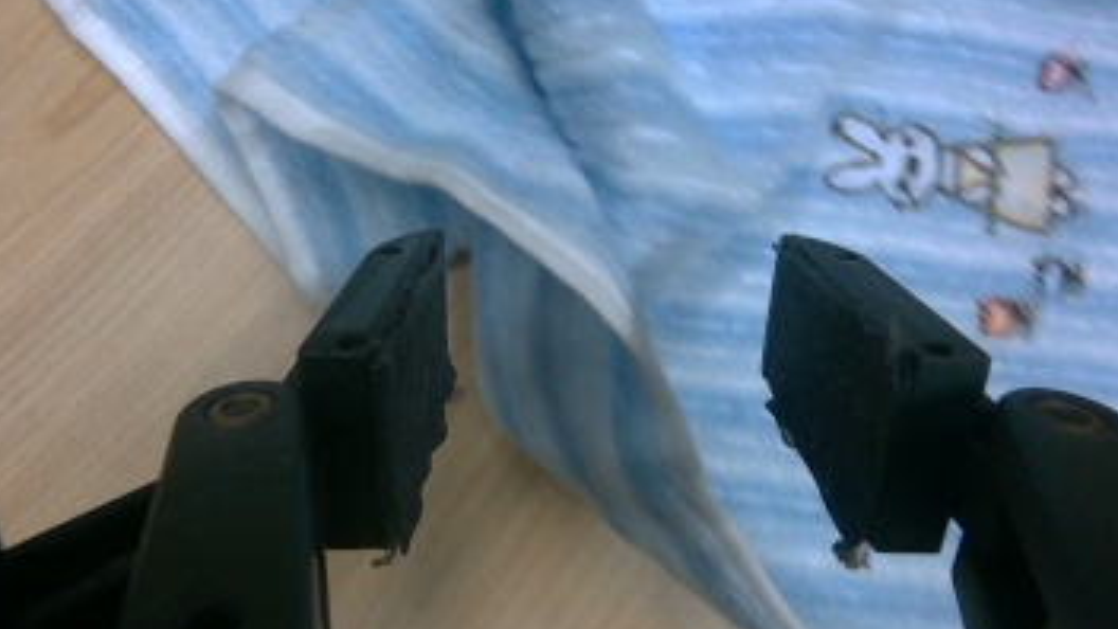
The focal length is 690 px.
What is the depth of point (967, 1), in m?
0.170
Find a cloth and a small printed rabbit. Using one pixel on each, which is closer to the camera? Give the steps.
Cloth: at (624, 77), depth ~ 14.2 cm
Small printed rabbit: at (1002, 176), depth ~ 16.6 cm
Comparison: 14.2 < 16.6
Closer to the camera: cloth
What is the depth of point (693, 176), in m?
0.144
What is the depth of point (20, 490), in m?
0.160
